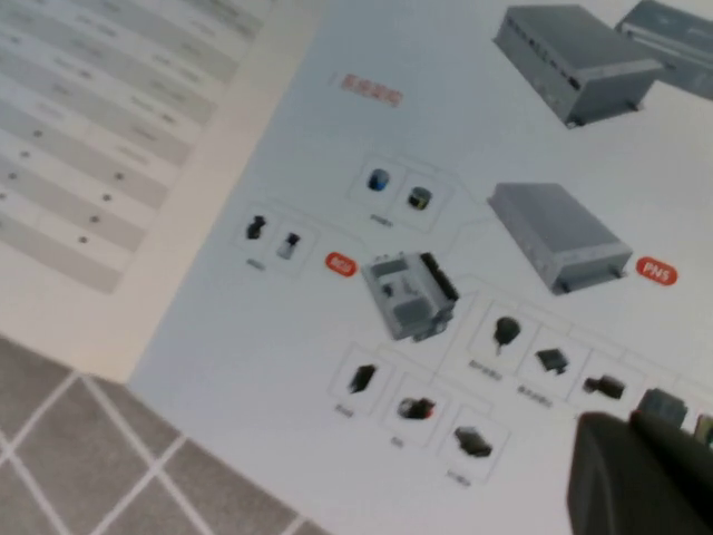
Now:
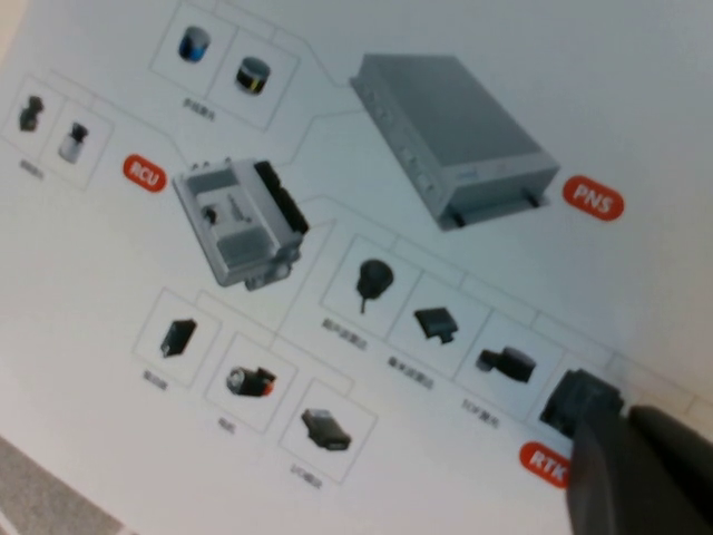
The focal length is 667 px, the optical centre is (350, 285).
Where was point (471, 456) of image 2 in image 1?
[539, 451]
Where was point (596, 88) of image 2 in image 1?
[604, 209]
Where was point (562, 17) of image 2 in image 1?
[578, 166]
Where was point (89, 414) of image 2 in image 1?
[260, 437]
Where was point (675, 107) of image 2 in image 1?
[655, 220]
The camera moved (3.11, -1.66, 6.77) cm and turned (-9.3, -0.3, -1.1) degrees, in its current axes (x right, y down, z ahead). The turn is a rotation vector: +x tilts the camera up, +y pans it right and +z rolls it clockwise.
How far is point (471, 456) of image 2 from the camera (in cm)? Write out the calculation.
Match in image 1: (539, 451)
Lens distortion: small
Corrected for the turn = (539, 451) rotated by (9.3, 0.3, 1.1) degrees = (536, 343)
Shift in y = 343 - 456 = -113 px
Pixels from centre = 343 - 285 = 58 px
Depth = (focal length * move down - pixels from centre * move ahead) / shift = (667 * (-1.66) - 58 * 6.77) / (-113) = (-1107.22 - 392.66) / (-113) = -1499.88 / (-113) = 13.3 cm
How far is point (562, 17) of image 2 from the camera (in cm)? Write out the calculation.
Match in image 1: (578, 166)
Lens distortion: small
Corrected for the turn = (578, 166) rotated by (9.3, 0.3, 1.1) degrees = (595, 54)
Shift in y = 54 - 17 = 37 px
Pixels from centre = 54 - 285 = -231 px
Depth = (focal length * move down - pixels from centre * move ahead) / shift = (667 * (-1.66) - (-231) * 6.77) / 37 = (-1107.22 - (-1563.87)) / 37 = 456.65 / 37 = 12.3 cm
